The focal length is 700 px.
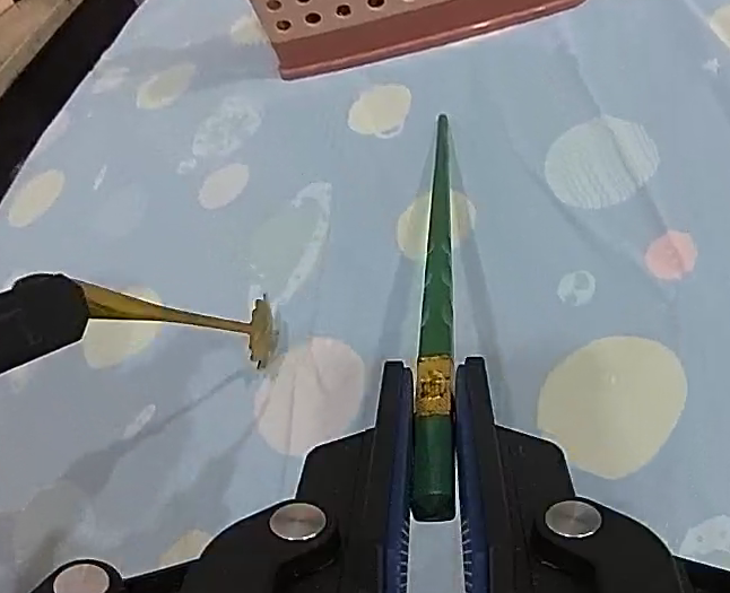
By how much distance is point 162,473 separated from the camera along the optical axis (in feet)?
0.841

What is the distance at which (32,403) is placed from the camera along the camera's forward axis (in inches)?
12.25

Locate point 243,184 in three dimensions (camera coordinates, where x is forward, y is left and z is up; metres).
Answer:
(0.346, 0.061, 0.055)

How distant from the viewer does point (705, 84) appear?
0.848 ft

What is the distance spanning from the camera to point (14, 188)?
469 mm

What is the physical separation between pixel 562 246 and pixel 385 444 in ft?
0.545

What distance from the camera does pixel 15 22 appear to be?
67.1cm

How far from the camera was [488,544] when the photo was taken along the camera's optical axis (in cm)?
7.7

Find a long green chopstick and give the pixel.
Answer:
[435, 254]

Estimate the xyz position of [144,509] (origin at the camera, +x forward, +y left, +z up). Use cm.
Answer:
(24.9, 8.4, -8.2)

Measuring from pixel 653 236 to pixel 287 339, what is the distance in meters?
0.142

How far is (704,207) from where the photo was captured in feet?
0.741

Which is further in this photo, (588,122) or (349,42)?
(349,42)

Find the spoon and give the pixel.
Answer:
(191, 319)

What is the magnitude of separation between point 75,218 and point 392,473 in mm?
360

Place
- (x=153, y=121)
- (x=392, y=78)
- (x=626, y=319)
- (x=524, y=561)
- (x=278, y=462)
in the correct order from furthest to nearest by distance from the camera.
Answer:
(x=153, y=121), (x=392, y=78), (x=278, y=462), (x=626, y=319), (x=524, y=561)

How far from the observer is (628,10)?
1.018ft

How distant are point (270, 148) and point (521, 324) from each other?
0.592ft

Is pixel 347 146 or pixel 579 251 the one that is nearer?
pixel 579 251
